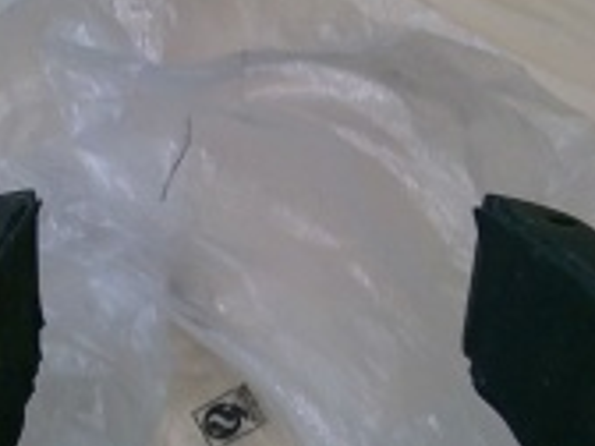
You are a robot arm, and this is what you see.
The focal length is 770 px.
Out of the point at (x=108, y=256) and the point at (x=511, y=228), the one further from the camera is the point at (x=108, y=256).
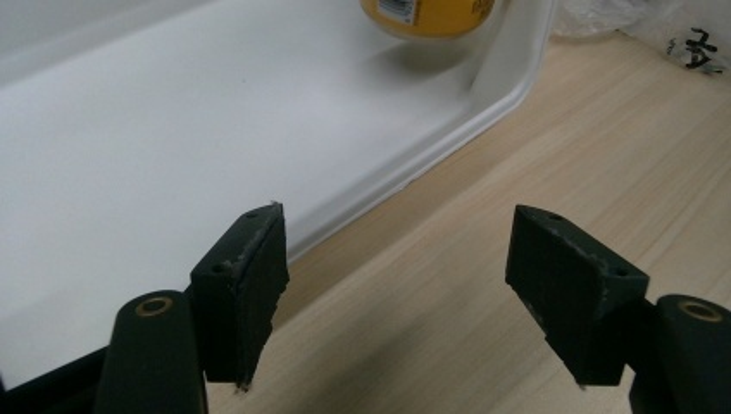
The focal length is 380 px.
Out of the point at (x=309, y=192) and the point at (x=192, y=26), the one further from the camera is the point at (x=192, y=26).
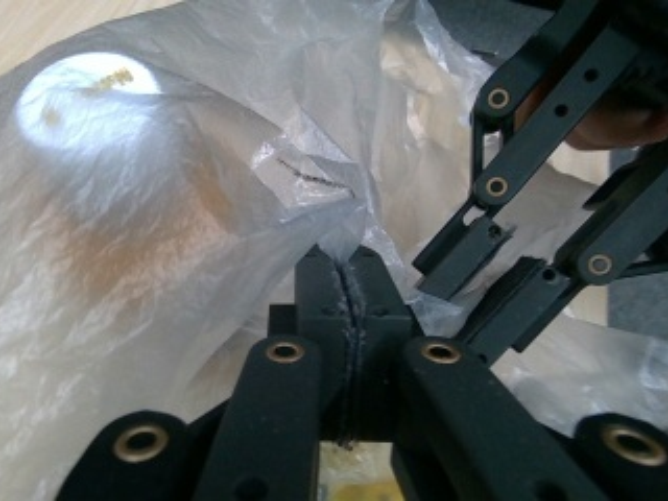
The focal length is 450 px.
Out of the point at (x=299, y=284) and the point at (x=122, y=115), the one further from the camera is the point at (x=122, y=115).
